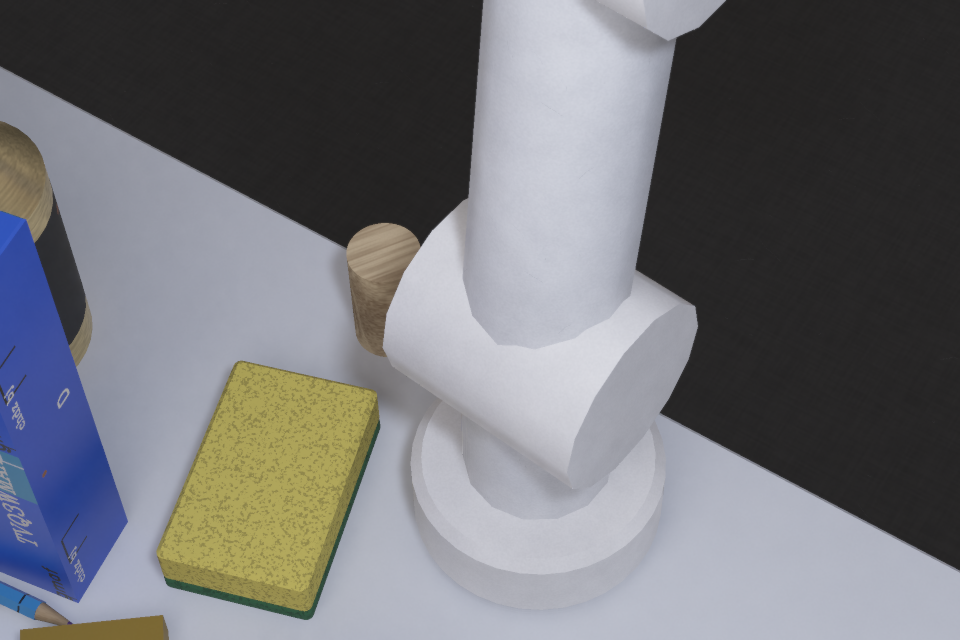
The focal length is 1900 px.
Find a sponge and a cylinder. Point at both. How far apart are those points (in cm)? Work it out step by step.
Sponge: at (270, 490), depth ≈ 68.8 cm
Cylinder: at (377, 277), depth ≈ 71.2 cm
Gap across the image ≈ 8.6 cm
Depth gap = 71.2 - 68.8 = 2.4 cm
Straight-line distance = √(gap across the image² + depth gap²) = √(8.6² + 2.4²) = 8.9 cm
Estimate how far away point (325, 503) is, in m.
0.68
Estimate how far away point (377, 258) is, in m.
0.72
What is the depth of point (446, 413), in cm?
69.4
